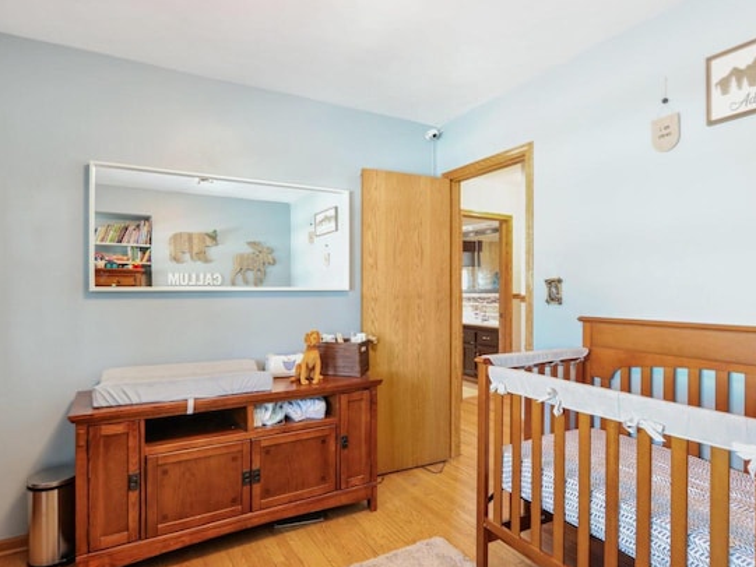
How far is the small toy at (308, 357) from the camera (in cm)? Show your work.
Endpoints: (317, 330), (304, 385)
Actual span ~ 29.6 cm
Span in pixels = sqrt((317 - 304)**2 + (385 - 330)**2) = 57 px
Focal length ~ 430 px
Depth = focal length * actual span / span in pixels = 430 * 29.6 / 57 = 223.3 cm
